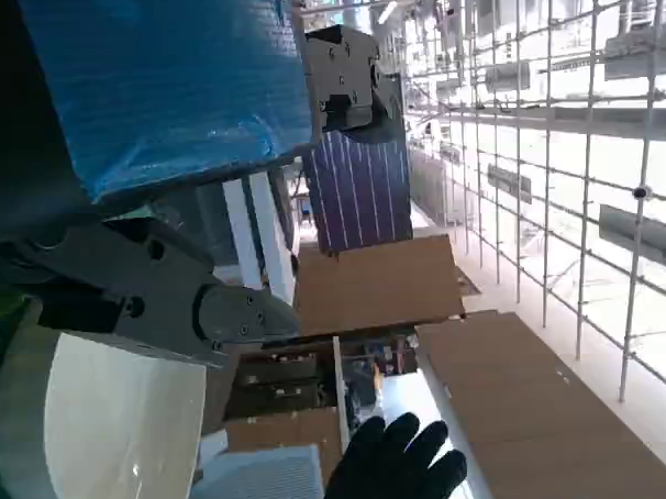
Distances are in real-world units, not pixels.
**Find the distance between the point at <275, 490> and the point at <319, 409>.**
Around 1.95m, point to point.

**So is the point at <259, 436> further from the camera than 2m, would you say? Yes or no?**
yes

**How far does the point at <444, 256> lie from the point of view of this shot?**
4.80m.

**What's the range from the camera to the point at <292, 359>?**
Maybe 3.76m.

